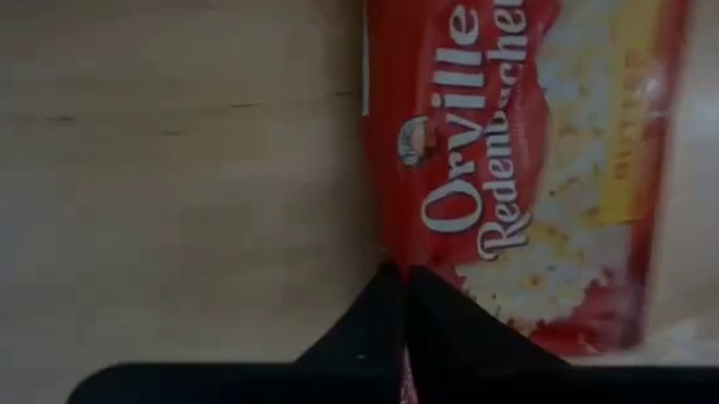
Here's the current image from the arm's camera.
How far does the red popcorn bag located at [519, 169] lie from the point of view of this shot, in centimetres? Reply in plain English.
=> The red popcorn bag located at [519, 169] has a depth from the camera of 12.1 centimetres.
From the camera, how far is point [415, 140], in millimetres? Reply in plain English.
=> Point [415, 140] appears at a camera distance of 105 millimetres.
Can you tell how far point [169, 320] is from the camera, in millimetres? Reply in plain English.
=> In this image, the depth of point [169, 320] is roughly 101 millimetres.
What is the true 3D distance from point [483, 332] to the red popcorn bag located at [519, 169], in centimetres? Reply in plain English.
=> The distance separating point [483, 332] and the red popcorn bag located at [519, 169] is roughly 6.7 centimetres.
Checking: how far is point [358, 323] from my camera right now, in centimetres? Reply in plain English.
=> Point [358, 323] lies at roughly 7.0 centimetres from the camera.
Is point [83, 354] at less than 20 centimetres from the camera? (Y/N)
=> Y
